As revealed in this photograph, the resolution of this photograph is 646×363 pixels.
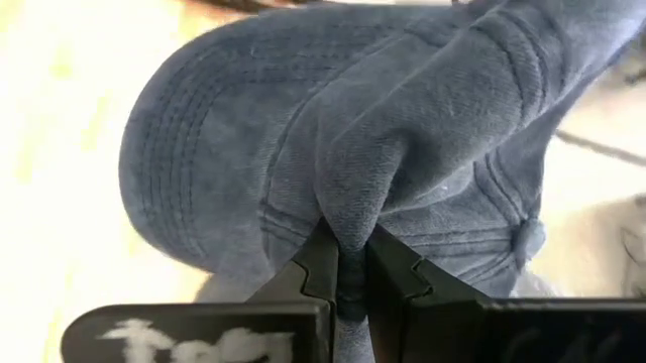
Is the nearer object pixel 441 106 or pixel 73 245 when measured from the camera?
pixel 441 106

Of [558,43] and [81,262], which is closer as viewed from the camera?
[558,43]

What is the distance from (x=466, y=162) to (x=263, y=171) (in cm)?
7.2

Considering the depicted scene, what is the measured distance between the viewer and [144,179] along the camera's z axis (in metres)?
0.15

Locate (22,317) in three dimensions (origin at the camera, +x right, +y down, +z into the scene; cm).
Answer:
(-30.6, 14.2, 33.4)

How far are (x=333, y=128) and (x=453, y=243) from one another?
6.4 cm

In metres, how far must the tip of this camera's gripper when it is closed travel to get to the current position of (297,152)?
0.04

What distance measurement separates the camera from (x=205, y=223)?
14.4 cm

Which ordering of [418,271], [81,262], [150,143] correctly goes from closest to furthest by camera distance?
[418,271] → [150,143] → [81,262]

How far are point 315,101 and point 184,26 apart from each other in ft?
1.57

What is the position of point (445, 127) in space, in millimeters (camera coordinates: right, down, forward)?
(34, -14, 90)

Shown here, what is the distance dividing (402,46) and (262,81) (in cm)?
5.5

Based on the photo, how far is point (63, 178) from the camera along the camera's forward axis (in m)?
0.38

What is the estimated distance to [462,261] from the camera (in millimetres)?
126

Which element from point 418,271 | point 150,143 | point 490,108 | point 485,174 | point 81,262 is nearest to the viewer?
point 418,271

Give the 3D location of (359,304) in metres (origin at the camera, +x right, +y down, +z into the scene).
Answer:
(0.011, 0.035, 0.091)

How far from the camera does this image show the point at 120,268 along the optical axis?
37.6cm

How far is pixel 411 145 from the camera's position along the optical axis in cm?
9.3

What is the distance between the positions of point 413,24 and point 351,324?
0.329 ft

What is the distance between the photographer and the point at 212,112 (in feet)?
0.45

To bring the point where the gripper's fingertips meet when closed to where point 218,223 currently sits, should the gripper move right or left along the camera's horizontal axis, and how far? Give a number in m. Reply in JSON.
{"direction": "left", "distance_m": 0.055}

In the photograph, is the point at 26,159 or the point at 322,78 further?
the point at 26,159

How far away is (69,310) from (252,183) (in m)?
0.35

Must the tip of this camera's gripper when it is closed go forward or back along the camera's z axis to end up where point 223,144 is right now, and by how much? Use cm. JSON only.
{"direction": "forward", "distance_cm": 2.6}

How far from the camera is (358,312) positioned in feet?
0.30

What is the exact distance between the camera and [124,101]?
0.43m

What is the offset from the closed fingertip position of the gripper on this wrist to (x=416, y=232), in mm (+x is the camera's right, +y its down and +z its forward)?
(23, 1, 8)
